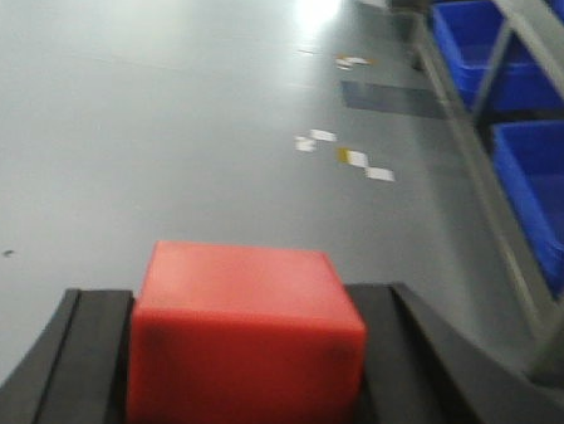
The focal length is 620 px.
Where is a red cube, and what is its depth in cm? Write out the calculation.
Location: (250, 334)
Edges: (131, 360), (360, 373)
Span in pixels = √((360 - 131)² + (373 - 360)²) = 229 px
Actual span ≈ 3.6 cm
Depth = focal length × actual span / span in pixels = 620 × 3.6 / 229 = 9.7 cm
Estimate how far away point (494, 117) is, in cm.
172.1
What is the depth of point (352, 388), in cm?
10.0
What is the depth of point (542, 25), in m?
1.38
